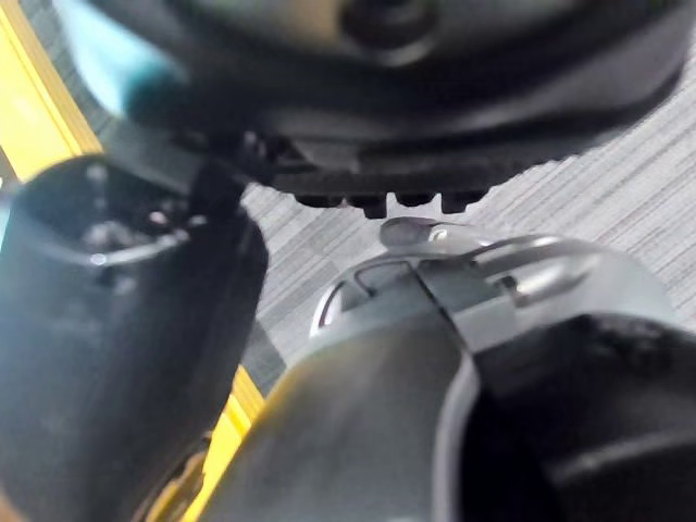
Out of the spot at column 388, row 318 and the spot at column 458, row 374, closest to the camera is the spot at column 458, row 374.
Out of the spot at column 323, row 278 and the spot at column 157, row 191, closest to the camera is the spot at column 157, row 191.
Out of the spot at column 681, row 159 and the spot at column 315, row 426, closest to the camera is the spot at column 315, row 426.
